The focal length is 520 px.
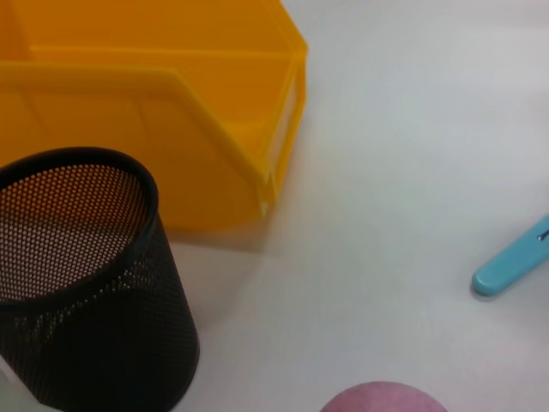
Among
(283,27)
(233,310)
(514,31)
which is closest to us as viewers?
(233,310)

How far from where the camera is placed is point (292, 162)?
0.370 meters

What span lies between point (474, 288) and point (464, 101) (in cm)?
18.1

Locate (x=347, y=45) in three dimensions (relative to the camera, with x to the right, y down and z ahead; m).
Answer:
(0.073, -0.150, 0.482)

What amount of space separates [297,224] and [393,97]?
156 millimetres

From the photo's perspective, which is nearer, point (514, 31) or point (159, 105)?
point (159, 105)

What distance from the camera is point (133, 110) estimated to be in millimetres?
257

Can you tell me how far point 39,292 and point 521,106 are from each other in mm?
350

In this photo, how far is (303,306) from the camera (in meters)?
0.281

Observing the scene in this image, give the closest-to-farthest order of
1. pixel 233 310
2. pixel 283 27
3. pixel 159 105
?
pixel 159 105 < pixel 233 310 < pixel 283 27

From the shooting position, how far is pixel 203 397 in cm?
25.0

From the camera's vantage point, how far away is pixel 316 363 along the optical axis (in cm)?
25.7

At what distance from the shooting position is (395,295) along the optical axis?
0.281 meters

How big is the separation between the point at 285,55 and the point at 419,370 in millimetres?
217

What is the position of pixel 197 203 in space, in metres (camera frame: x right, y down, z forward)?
(-0.041, -0.003, 0.303)

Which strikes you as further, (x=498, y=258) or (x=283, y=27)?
(x=283, y=27)

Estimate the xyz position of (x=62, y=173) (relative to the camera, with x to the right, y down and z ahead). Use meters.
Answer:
(-0.090, -0.015, 0.230)

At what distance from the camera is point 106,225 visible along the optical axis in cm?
24.9

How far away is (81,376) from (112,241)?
0.234 ft

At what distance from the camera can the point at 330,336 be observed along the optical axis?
0.876 ft

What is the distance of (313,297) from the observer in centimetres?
28.5

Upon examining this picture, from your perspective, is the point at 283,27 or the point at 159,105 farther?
the point at 283,27

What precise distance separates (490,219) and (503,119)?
0.106 metres
